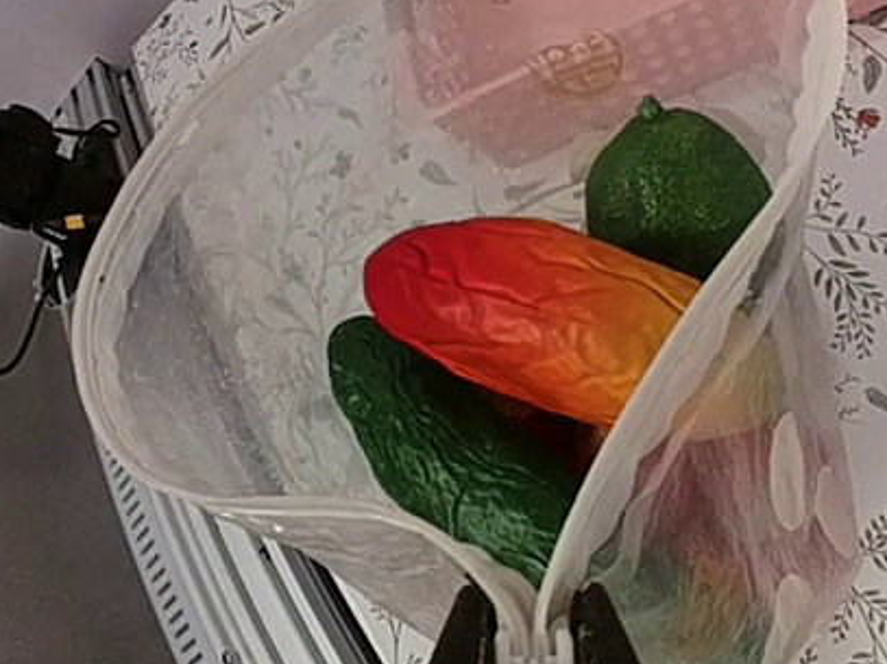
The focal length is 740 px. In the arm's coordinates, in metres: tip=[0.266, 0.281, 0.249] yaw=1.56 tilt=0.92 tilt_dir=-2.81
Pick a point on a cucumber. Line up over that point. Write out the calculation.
Cucumber: pixel (460, 466)
Where the gripper would land: (534, 613)
Error right in the image ≈ -0.047 m
Error up in the image ≈ 0.028 m
Image right, in the arm's axes = (cos(yaw), sin(yaw)) = (cos(1.56), sin(1.56)) = (0.011, 1.000)
Image up, in the arm's axes = (-sin(yaw), cos(yaw)) = (-1.000, 0.011)
Move = error right × image right + error up × image up = -0.047 × (0.011, 1.000) + 0.028 × (-1.000, 0.011) = (-0.029, -0.047) m
Target = tip + move = (0.266, 0.281) + (-0.029, -0.047) = (0.237, 0.234) m
Distance to move = √((-0.029)² + (-0.047)²) = 0.055 m
Lined up to begin with (within 0.02 m)? 0.055 ≥ 0.02, so no
